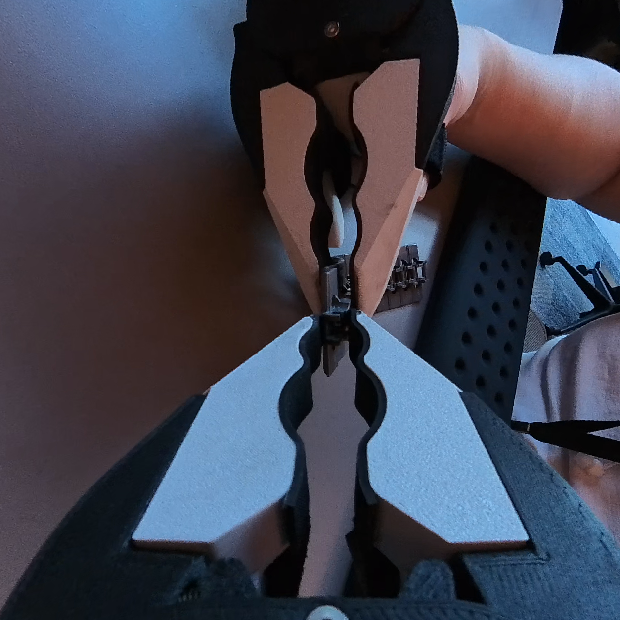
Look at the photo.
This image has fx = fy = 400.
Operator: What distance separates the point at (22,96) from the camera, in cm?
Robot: 17.4 cm
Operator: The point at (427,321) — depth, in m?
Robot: 0.271 m
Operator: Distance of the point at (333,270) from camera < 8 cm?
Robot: nope
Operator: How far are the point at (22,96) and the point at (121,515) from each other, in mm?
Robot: 175 mm
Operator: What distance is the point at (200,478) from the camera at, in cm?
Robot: 7.3 cm
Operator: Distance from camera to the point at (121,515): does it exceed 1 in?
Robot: yep
